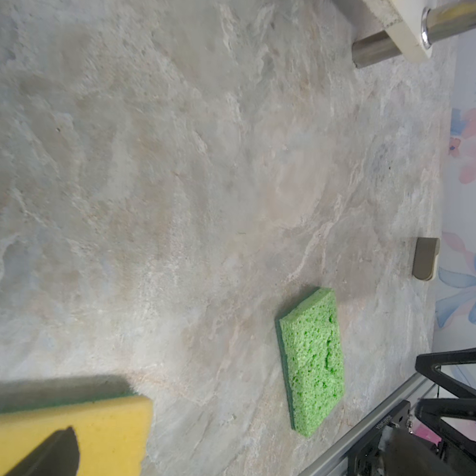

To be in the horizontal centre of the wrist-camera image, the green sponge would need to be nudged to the left.
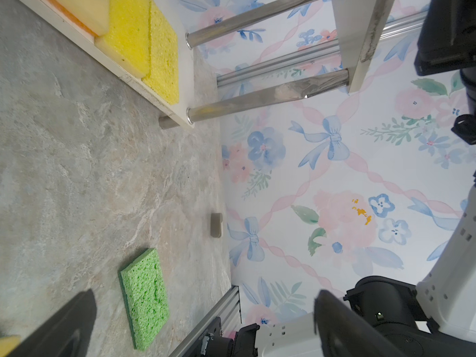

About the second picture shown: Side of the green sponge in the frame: left.
